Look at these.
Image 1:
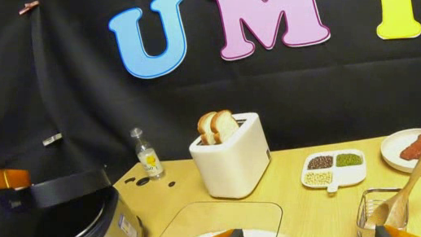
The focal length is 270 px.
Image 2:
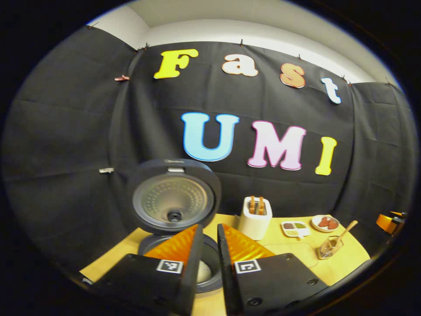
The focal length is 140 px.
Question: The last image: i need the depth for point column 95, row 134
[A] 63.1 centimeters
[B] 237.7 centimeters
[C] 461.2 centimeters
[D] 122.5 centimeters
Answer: A

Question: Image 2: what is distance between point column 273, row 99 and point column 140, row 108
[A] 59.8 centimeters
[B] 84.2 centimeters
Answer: B

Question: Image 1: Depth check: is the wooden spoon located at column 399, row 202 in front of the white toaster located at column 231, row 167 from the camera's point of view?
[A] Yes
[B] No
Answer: A

